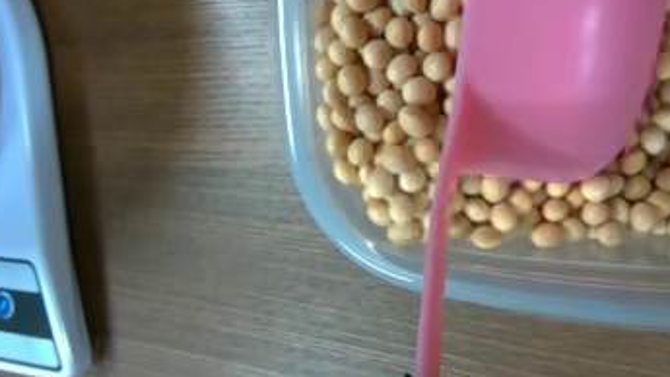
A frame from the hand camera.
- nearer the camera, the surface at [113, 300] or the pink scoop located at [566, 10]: pink scoop located at [566, 10]
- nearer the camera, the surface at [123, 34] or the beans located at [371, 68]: beans located at [371, 68]
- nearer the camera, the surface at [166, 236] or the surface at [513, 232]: surface at [513, 232]
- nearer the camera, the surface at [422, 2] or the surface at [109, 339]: surface at [422, 2]
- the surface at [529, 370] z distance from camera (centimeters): 21.1
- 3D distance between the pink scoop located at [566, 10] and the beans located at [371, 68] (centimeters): 5.2
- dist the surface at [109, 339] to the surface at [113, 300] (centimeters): 2.0
